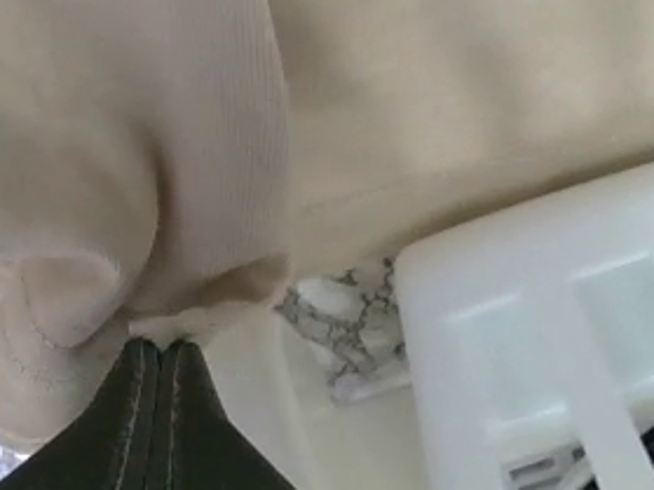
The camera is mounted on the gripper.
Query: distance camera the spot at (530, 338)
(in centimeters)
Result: About 16.9 centimeters.
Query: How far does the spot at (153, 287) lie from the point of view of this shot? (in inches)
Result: About 6.3 inches.
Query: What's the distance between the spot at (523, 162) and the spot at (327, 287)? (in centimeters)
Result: About 5.5 centimeters.
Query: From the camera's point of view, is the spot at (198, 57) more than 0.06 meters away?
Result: Yep.
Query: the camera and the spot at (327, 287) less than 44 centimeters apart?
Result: Yep.
